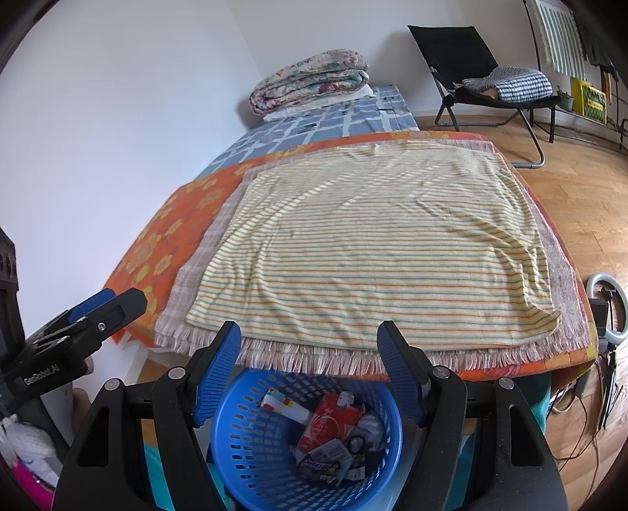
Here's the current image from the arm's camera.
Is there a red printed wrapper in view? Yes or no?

yes

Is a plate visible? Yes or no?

no

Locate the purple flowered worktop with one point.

no purple flowered worktop in this image

